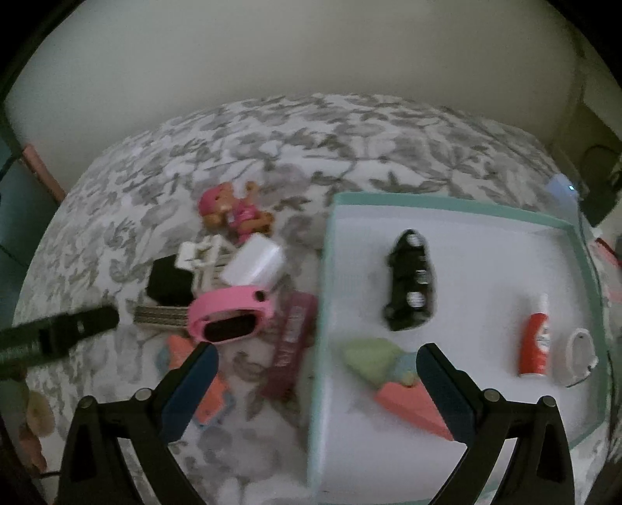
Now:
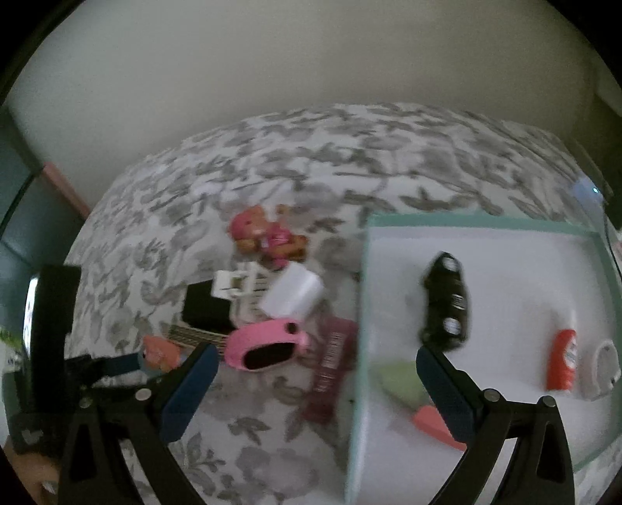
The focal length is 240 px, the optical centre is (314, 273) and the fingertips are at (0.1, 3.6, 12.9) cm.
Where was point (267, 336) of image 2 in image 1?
[228, 303]
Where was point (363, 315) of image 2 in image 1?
[325, 290]
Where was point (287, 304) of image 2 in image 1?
[250, 274]
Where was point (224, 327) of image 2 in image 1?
[187, 300]
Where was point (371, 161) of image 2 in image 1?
[343, 146]
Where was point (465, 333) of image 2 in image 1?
[430, 308]
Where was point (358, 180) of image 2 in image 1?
[328, 163]
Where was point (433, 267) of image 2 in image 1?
[398, 244]
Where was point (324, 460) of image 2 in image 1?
[285, 441]
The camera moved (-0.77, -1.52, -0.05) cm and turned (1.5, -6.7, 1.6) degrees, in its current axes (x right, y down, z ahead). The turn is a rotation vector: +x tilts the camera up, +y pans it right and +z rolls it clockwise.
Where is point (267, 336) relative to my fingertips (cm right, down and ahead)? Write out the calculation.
In image 1: (228, 303)
Lens distortion: small
With the camera's turn undone = (228, 303) rotated by (-1.5, 6.7, -1.6) degrees = (259, 310)
Parallax in y = 310 - 336 = -26 px
Pixels from centre = 310 - 273 = 37 px
Depth = (focal length · move down - pixels from centre · move ahead) / parallax = (240 · (-1.52) - 37 · (-0.05)) / (-26) = (-364.8 - (-1.85)) / (-26) = -362.95 / (-26) = 14.0 cm
Right of the camera = (x - centre x) · depth / focal length = (267 - 314) · 14.0 / 240 = -2.7 cm
Down from the camera = (y - centre y) · depth / focal length = (336 - 273) · 14.0 / 240 = 3.7 cm
From the fingertips = (right, down, depth) - fingertips = (-2.7, 3.7, 14.0) - (0.1, 3.6, 12.9) = (-2.8, 0.1, 1.1) cm
Between the fingers? maybe
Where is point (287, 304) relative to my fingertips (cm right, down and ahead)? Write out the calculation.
In image 1: (250, 274)
Lens distortion: small
With the camera's turn undone = (250, 274) rotated by (-1.5, 6.7, -1.6) degrees = (279, 282)
Parallax in y = 282 - 304 = -22 px
Pixels from centre = 282 - 273 = 9 px
Depth = (focal length · move down - pixels from centre · move ahead) / parallax = (240 · (-1.52) - 9 · (-0.05)) / (-22) = (-364.8 - (-0.45)) / (-22) = -364.35 / (-22) = 16.6 cm
Right of the camera = (x - centre x) · depth / focal length = (287 - 314) · 16.6 / 240 = -1.9 cm
Down from the camera = (y - centre y) · depth / focal length = (304 - 273) · 16.6 / 240 = 2.1 cm
From the fingertips = (right, down, depth) - fingertips = (-1.9, 2.1, 16.6) - (0.1, 3.6, 12.9) = (-2.0, -1.5, 3.7) cm
Between the fingers? no
